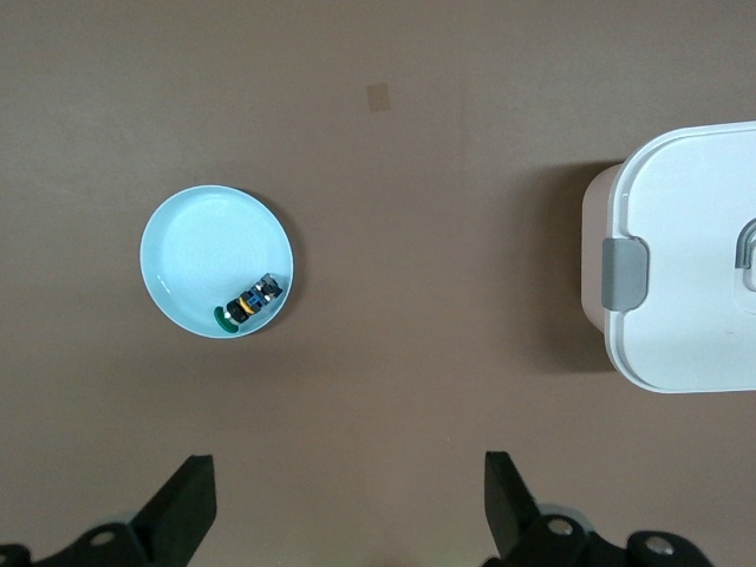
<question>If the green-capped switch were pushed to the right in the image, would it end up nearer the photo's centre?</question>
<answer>yes</answer>
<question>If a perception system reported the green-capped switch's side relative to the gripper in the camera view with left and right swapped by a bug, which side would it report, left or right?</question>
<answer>right</answer>
